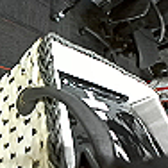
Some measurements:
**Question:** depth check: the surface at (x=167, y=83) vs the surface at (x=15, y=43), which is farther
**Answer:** The surface at (x=167, y=83), it's more distant.

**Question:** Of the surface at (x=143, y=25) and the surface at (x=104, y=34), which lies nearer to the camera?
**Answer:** It looks like the surface at (x=143, y=25) is nearer.

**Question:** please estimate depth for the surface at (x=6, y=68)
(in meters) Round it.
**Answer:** Close to 0.89 m.

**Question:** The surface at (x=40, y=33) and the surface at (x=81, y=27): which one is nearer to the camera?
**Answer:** I'd say the surface at (x=40, y=33).

